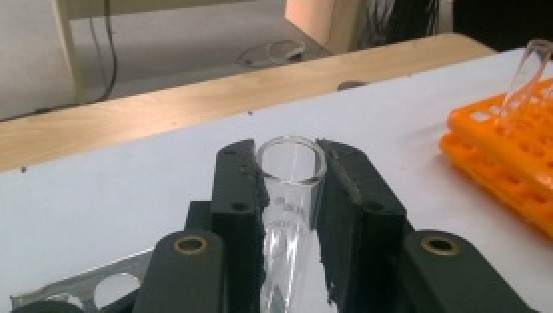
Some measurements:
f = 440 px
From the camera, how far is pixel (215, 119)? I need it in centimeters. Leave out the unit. 43.4
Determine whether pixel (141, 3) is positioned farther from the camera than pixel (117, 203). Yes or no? Yes.
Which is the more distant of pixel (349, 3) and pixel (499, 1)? pixel (349, 3)
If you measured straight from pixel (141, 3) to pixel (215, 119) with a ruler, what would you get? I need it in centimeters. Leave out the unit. 114.0
